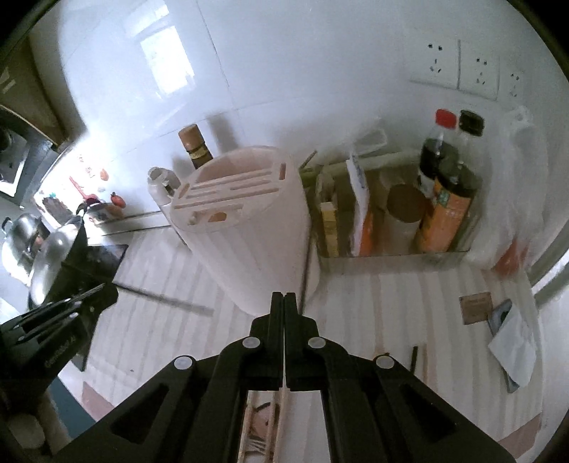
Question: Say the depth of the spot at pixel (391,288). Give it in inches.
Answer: About 11.2 inches.

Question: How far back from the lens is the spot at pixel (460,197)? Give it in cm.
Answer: About 21.4 centimeters.

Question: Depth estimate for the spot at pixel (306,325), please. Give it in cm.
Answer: About 9.3 centimeters.

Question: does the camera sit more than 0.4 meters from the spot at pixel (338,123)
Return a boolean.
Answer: False

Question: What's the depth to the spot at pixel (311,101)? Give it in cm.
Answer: About 27.4 centimeters.

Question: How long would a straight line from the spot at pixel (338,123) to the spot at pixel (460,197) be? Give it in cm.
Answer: About 20.8 centimeters.

